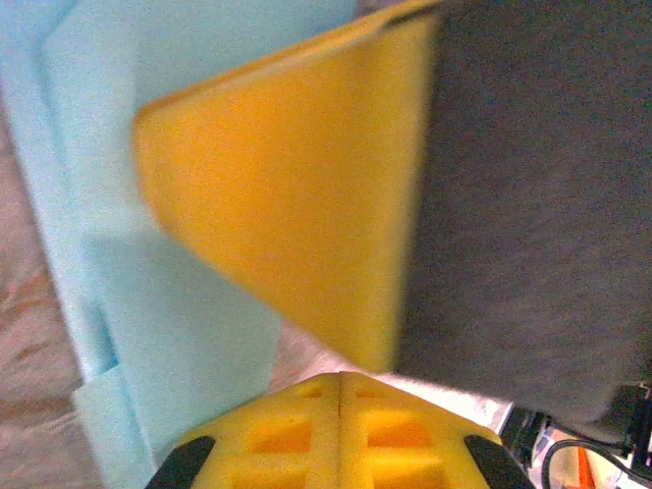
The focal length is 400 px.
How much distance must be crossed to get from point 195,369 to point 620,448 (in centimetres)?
34.1

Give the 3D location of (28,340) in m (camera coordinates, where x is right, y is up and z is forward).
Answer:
(-0.041, -0.013, 0.054)

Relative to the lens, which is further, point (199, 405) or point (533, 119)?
point (199, 405)

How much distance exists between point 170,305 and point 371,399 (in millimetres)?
41

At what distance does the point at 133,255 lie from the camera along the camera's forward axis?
62 mm

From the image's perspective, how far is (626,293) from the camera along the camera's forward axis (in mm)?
39

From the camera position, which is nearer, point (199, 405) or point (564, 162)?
point (564, 162)

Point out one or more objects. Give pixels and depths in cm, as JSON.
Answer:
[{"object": "light blue sheet", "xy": [173, 336], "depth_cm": 7.0}]

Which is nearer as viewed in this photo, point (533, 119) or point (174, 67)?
point (533, 119)

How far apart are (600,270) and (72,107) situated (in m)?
0.07

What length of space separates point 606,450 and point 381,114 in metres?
0.37

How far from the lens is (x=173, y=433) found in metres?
0.07

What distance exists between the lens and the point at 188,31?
0.06 m

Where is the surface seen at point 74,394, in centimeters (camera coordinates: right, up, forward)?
(-3.9, -2.3, 6.0)

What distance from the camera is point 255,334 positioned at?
3.31 inches

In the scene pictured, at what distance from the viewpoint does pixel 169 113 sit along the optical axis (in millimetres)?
45

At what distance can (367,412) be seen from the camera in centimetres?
7.1

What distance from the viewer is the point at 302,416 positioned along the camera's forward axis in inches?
2.78
